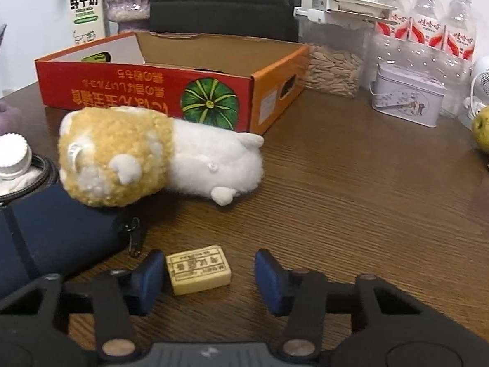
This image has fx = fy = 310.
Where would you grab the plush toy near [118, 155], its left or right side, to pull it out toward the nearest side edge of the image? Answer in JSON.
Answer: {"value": "left"}
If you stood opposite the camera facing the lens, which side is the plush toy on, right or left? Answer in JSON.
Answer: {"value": "right"}
